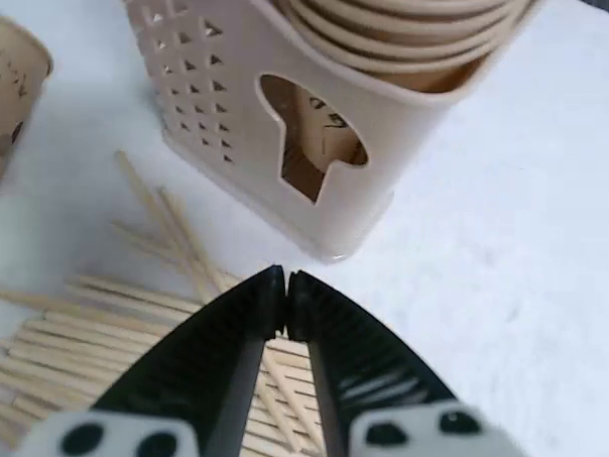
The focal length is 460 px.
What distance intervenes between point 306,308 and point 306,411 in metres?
0.139

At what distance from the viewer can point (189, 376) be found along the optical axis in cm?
9.3

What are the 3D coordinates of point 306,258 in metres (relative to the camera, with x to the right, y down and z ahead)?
(0.001, 0.018, 0.270)

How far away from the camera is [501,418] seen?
0.815 ft

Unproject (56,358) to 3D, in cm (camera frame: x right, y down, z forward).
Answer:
(-12.8, 6.7, 23.8)

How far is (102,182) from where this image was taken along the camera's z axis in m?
0.277

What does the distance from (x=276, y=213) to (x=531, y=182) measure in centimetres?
17.2

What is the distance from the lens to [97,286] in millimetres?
253

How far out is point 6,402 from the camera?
23.0cm

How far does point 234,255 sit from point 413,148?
0.465 ft

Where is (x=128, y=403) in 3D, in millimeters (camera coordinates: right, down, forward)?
(-32, 32, 84)

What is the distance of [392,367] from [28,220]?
0.811 ft

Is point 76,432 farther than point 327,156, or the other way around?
point 327,156

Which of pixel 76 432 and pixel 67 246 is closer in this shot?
pixel 76 432

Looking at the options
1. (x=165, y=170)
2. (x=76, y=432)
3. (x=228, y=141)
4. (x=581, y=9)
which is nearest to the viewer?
(x=76, y=432)

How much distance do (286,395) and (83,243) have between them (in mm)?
143

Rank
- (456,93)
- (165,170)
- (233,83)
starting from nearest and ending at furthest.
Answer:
(456,93) < (233,83) < (165,170)

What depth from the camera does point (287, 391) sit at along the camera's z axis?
0.242m

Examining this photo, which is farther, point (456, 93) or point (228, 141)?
point (228, 141)

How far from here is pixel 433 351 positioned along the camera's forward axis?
0.257m

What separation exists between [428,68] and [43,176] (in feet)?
0.794

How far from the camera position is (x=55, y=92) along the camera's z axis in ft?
0.980

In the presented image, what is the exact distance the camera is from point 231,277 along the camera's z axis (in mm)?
262
